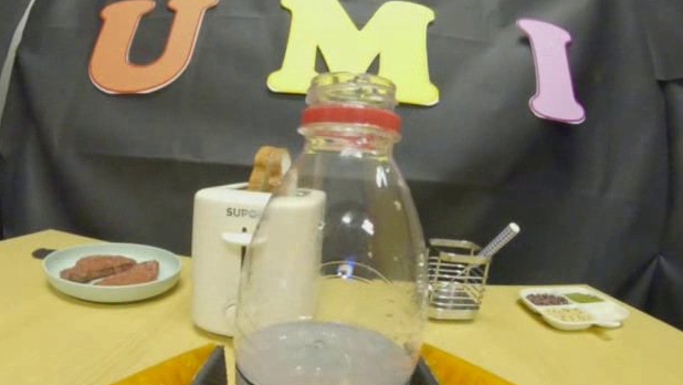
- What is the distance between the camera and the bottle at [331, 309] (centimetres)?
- 9.8 centimeters
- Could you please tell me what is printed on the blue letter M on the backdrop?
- The M is yellow, with nothing printed on it.
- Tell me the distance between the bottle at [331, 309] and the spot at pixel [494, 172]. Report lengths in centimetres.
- 65.2 centimeters
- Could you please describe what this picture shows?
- A clear bottle with some cloudy liquid stands in front of a table holding kitchen items and food, with large colourful letters on a dark backdrop behind.
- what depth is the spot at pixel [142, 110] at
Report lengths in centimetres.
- 65.8 centimeters
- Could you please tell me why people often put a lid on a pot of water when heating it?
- A lid keeps heat in, so the water boils sooner.
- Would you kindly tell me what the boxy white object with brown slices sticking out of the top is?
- It is a toaster.
